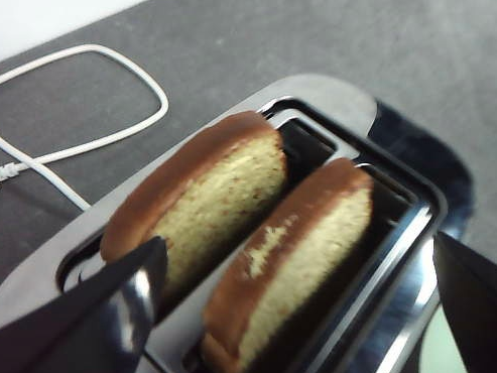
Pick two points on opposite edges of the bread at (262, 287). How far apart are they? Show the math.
True size ≈ 10.4 cm
Opposite edges: (203, 356), (363, 172)
Size in the image = √((363 − 203)² + (356 − 172)²) = 244 px
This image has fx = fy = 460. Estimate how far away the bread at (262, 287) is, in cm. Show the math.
Distance from the camera = focal length × true size / size in the image = 460 × 10.4 / 244 = 19.6 cm
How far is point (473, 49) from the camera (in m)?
0.685
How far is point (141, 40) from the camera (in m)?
0.594
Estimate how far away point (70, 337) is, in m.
0.080
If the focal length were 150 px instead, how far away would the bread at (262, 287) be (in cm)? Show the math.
Distance from the camera = focal length × true size / size in the image = 150 × 10.4 / 244 = 6.4 cm
